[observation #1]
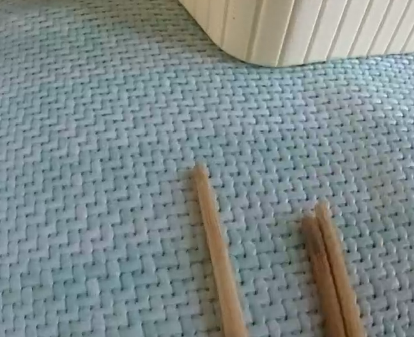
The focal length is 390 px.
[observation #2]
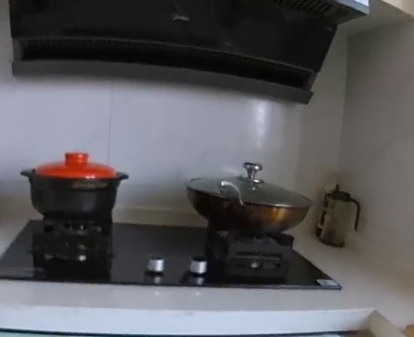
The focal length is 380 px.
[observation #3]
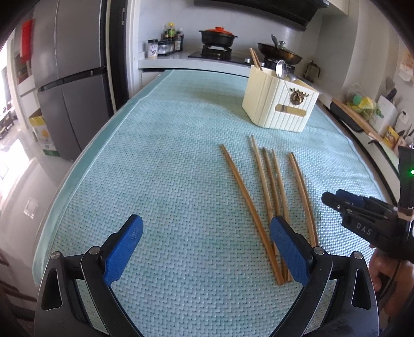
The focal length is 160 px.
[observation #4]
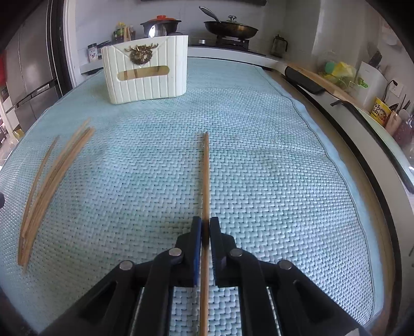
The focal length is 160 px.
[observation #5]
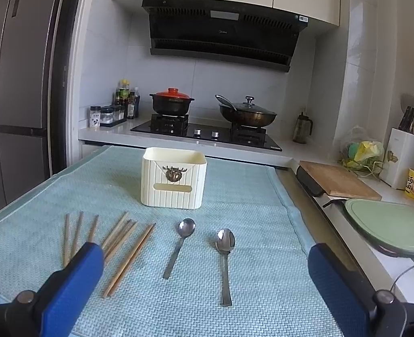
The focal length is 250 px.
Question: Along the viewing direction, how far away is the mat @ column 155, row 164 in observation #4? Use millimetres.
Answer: 165 mm

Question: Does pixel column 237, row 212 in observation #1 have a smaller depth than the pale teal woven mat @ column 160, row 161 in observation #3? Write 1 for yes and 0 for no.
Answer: 1

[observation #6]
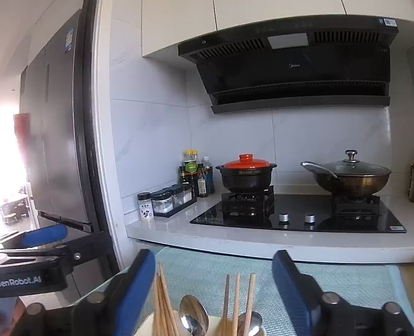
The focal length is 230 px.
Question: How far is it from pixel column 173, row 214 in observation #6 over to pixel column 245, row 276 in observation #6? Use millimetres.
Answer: 480 mm

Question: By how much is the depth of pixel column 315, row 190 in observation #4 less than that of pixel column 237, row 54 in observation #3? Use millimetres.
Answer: 857 mm

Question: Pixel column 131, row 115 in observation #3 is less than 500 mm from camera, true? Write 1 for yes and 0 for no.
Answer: 1

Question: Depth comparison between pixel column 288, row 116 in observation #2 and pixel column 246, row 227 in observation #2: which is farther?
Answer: Pixel column 288, row 116 in observation #2

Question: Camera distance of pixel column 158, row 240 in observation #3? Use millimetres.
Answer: 158 mm

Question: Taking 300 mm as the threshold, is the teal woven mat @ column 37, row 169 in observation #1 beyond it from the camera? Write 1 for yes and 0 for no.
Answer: 0

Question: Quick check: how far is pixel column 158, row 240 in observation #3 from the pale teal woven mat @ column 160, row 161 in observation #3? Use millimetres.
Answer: 123 mm

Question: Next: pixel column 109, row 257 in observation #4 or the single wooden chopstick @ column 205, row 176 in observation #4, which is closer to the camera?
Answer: Pixel column 109, row 257 in observation #4

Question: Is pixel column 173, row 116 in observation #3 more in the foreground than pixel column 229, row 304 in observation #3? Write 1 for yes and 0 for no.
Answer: 0

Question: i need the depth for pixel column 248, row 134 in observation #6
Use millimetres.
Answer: 1168 mm

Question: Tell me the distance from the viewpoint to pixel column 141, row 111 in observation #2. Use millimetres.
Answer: 1120 mm

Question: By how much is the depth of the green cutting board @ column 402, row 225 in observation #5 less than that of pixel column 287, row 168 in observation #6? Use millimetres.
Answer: 611 mm

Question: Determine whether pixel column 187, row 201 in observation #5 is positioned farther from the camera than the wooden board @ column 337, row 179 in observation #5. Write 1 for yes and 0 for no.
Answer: 0

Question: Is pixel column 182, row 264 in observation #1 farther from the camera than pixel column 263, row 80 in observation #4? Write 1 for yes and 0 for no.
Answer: 0

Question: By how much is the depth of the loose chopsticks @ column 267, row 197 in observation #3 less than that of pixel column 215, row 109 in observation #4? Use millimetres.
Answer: 37 mm

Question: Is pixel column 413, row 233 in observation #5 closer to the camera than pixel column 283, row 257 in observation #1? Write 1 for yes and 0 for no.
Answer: 0

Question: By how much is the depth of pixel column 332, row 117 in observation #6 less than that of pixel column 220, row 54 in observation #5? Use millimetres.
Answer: 437 mm

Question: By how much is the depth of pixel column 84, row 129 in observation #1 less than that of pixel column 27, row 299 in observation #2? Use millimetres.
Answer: 394 mm

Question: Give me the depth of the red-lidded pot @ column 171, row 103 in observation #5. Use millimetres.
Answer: 1269 mm

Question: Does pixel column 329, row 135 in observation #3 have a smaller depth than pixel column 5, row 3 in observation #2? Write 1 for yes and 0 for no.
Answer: 1

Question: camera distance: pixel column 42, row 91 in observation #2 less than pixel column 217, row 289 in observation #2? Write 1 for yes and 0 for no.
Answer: 0

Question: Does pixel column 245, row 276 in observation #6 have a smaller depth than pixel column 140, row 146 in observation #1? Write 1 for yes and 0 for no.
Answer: 0

